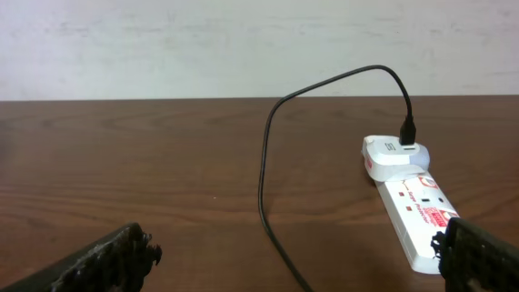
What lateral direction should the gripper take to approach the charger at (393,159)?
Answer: right
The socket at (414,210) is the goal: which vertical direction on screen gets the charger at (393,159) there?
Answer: down
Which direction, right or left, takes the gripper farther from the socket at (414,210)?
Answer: left
